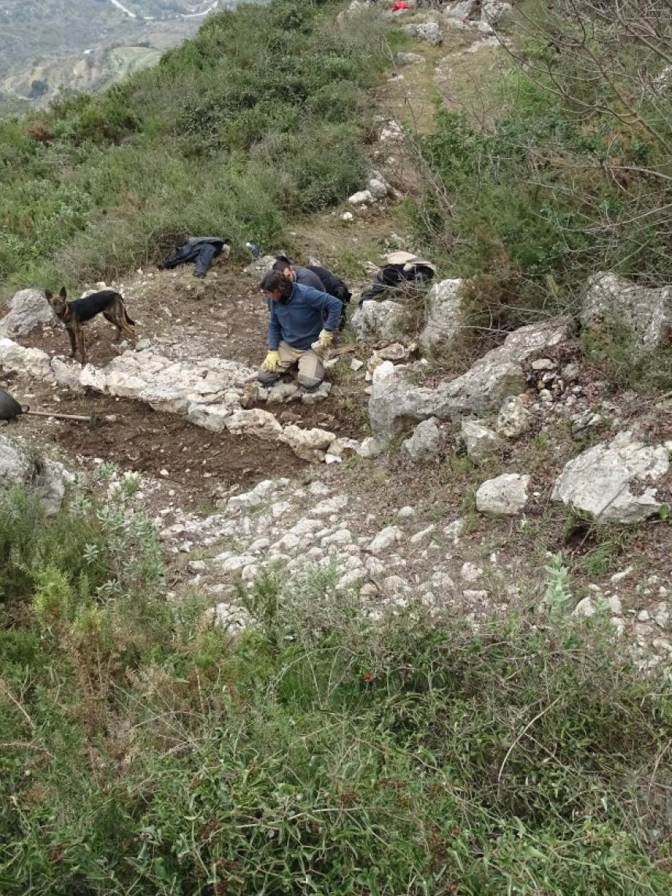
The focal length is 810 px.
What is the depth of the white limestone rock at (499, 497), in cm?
388.7
